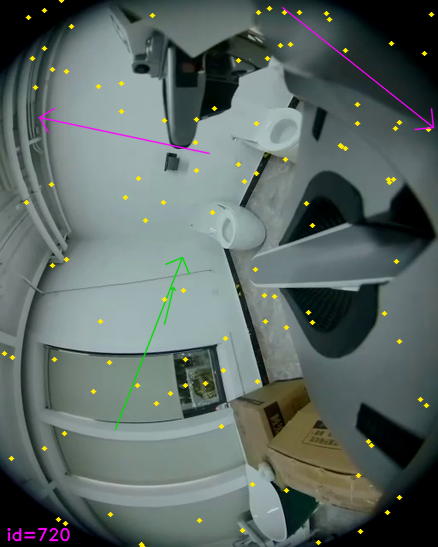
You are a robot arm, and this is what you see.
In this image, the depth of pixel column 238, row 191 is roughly 4.9ft.
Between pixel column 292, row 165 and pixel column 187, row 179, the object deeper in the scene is pixel column 187, row 179.
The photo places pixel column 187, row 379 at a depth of 3.9ft.
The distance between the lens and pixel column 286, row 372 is 3.1ft.
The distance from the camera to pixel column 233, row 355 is 4.1ft.
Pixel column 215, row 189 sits 4.7ft from the camera.
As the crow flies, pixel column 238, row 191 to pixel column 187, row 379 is 7.6ft.
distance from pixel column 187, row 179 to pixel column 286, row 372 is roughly 7.4ft
